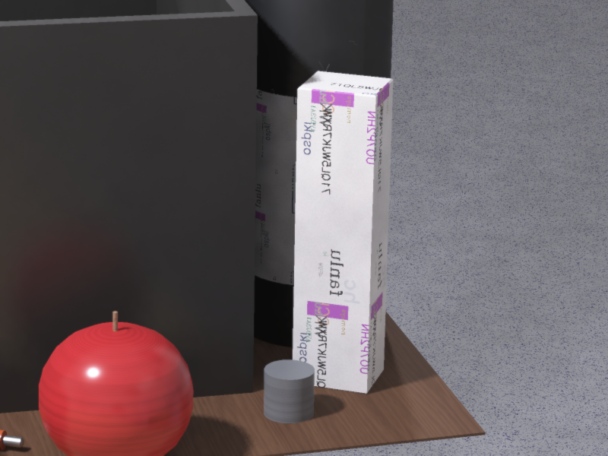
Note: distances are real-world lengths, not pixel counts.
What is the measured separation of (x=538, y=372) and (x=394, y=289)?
0.395 m

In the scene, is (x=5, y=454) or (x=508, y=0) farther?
(x=508, y=0)

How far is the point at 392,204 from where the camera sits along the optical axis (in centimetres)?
415.7

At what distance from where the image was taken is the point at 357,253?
1258 millimetres

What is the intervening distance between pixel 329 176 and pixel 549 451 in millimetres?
1994

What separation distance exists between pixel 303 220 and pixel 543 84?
12.153 ft

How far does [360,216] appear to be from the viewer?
4.103 ft

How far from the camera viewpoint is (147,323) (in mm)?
1255

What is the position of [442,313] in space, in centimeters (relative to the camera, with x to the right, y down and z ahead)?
(22.4, 13.8, 366.2)

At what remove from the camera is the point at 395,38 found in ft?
17.241

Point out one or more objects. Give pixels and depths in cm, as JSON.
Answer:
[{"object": "cylinder", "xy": [289, 391], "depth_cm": 124.0}]

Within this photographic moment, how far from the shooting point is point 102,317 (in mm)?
1247

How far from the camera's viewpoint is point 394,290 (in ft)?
12.312

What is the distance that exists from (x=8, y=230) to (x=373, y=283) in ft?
0.677

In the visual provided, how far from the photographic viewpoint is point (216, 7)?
49.76 inches

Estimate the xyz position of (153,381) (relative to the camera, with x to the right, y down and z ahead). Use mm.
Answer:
(-76, 78, 1154)

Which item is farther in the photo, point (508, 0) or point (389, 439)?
point (508, 0)

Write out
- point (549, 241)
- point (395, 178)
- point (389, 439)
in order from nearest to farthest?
point (389, 439) → point (549, 241) → point (395, 178)
